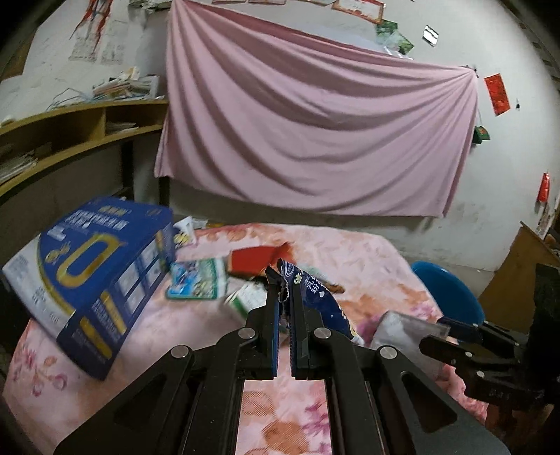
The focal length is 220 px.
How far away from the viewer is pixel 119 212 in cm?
19.0

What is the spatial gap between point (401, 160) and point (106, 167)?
167.4 cm

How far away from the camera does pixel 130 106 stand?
2.238ft

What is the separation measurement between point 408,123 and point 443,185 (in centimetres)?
46.4

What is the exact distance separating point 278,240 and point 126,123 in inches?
34.28

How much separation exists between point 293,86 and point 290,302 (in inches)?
41.66

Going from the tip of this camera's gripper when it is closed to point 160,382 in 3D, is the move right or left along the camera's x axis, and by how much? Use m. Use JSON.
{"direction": "left", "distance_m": 0.039}

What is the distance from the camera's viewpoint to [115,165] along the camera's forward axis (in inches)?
37.76

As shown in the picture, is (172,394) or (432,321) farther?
(432,321)

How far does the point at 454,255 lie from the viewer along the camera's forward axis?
1.44 m

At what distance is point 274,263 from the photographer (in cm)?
24.1

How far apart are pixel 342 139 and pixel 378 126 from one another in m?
0.23

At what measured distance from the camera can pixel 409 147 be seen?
38.69 inches

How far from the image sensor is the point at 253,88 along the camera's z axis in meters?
0.85

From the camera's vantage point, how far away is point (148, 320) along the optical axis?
6.70 inches

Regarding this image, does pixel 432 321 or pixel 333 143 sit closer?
pixel 432 321

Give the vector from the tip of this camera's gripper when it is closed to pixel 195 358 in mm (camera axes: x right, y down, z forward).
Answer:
(-30, 9, -67)

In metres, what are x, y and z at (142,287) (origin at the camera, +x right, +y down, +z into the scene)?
(-0.135, 0.050, 0.173)

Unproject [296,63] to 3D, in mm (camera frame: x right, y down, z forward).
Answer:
(74, -819, 781)

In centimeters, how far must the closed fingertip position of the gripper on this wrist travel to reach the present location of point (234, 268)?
11.3

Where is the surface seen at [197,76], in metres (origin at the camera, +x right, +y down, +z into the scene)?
(-0.395, -0.757, 0.755)

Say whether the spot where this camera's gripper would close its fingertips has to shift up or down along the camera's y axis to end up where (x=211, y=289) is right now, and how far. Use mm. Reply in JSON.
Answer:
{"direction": "down", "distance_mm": 22}

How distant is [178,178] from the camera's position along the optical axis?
3.412ft

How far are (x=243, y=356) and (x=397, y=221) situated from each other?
4.775 ft

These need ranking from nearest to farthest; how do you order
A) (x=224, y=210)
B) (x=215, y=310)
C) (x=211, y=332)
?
(x=211, y=332), (x=215, y=310), (x=224, y=210)

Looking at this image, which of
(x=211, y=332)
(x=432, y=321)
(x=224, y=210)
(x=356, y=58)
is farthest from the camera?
(x=224, y=210)

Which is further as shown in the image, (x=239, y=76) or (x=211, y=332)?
(x=239, y=76)
